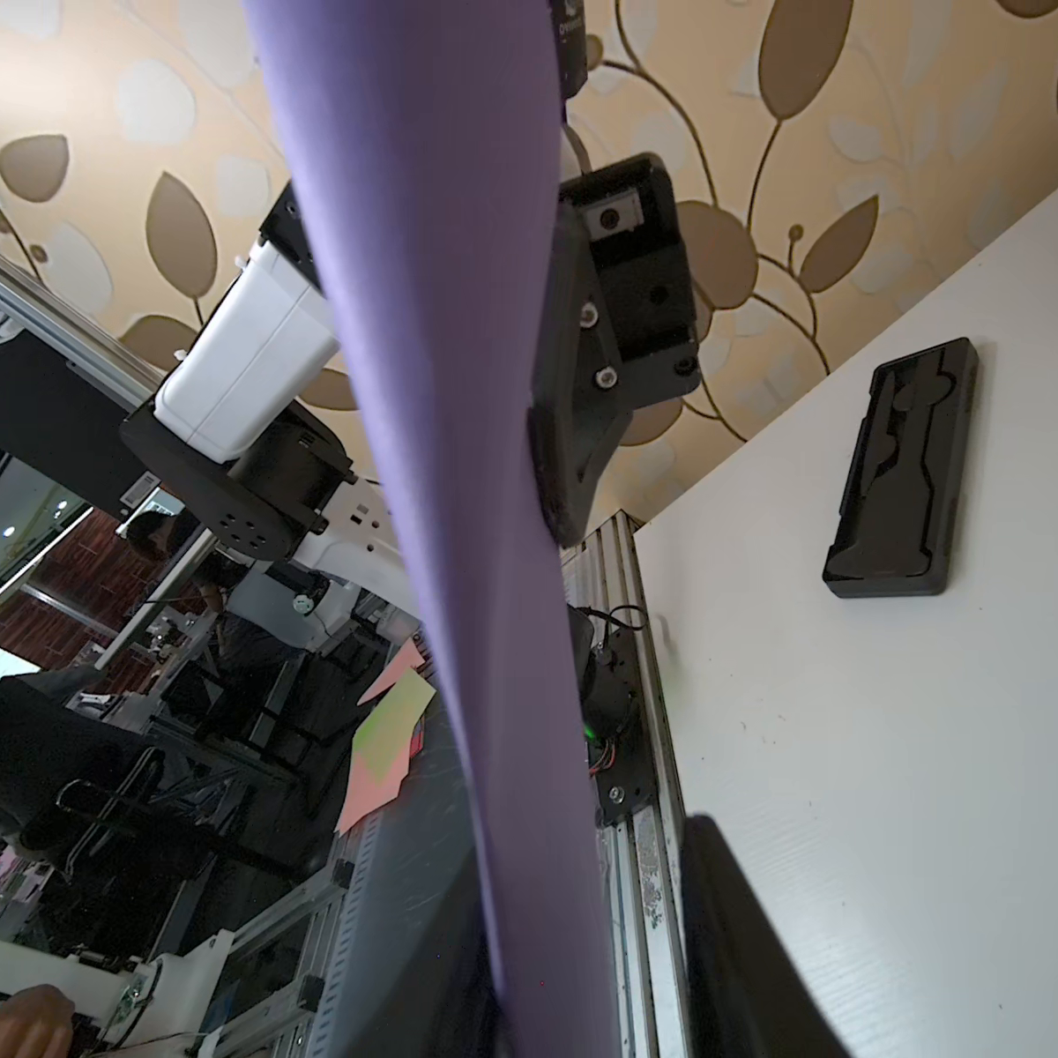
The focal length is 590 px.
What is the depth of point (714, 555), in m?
0.665
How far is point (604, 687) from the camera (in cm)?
58.9
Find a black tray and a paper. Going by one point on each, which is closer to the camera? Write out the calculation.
Black tray: pixel (888, 556), depth: about 46.8 cm
Paper: pixel (383, 740), depth: about 98.5 cm
Comparison: 46.8 < 98.5
Closer to the camera: black tray
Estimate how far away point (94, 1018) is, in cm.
81.0
